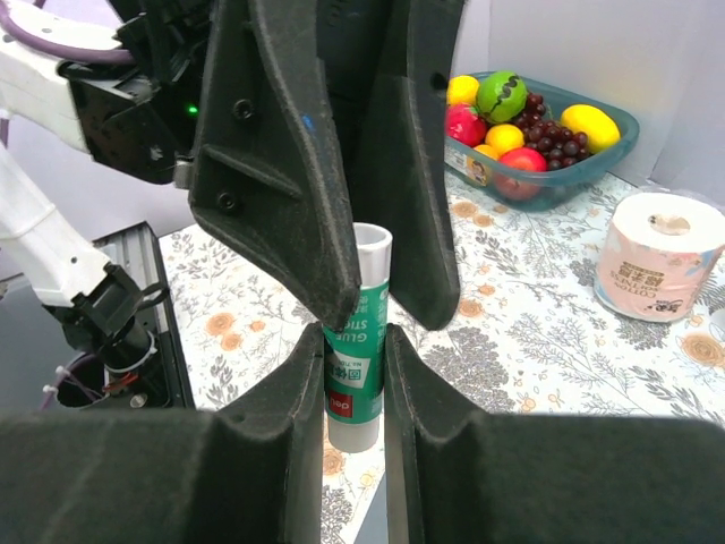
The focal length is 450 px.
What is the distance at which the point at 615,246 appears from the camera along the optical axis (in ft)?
1.57

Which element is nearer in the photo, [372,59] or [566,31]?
[372,59]

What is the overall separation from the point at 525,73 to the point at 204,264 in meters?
0.68

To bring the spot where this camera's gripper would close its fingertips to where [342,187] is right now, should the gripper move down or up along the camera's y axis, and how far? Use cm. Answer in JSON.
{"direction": "up", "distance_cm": 4.1}

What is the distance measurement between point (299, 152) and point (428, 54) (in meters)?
0.06

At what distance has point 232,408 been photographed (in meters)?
0.08

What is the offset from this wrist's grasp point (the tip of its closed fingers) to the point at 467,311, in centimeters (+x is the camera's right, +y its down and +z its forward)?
(13.2, 2.4, 40.8)

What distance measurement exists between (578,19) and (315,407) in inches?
32.38

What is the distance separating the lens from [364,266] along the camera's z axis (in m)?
0.12

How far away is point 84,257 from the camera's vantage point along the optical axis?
1.494 ft

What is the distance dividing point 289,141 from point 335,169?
2.4 cm

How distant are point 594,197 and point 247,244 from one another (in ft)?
2.22

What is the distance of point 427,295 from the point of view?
0.12 meters

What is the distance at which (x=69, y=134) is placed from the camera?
267 millimetres

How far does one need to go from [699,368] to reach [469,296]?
0.25m

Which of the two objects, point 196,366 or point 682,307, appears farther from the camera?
point 196,366

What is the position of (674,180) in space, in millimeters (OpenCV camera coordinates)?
(462, -142, 652)

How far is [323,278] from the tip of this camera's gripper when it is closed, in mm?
48

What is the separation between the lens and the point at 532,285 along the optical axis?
1.876 ft

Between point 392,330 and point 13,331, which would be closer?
point 392,330

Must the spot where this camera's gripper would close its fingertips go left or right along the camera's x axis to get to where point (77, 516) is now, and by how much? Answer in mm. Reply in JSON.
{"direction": "left", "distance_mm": 18}

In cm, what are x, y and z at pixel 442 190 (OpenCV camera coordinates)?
(2.2, -2.4, 12.6)

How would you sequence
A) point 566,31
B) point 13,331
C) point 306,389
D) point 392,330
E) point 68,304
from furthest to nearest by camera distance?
point 566,31 → point 13,331 → point 68,304 → point 392,330 → point 306,389

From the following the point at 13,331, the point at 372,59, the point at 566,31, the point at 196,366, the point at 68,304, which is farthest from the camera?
the point at 566,31

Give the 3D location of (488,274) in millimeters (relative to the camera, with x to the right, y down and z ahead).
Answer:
(168, -3, 596)

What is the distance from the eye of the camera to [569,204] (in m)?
0.68

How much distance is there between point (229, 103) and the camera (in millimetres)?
136
